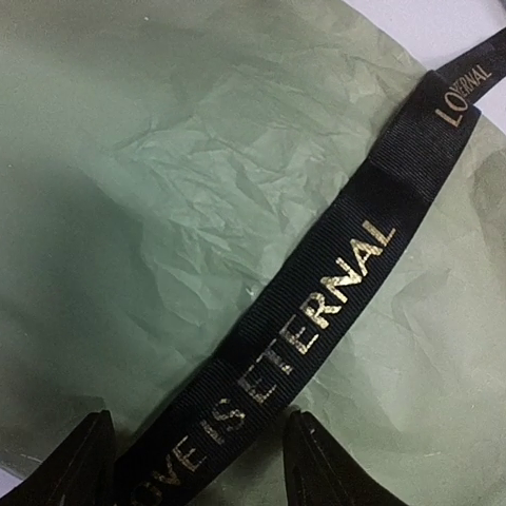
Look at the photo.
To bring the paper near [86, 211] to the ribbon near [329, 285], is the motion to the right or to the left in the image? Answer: Right
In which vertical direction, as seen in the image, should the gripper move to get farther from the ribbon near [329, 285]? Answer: Down
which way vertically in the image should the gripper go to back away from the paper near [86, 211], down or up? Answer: Down
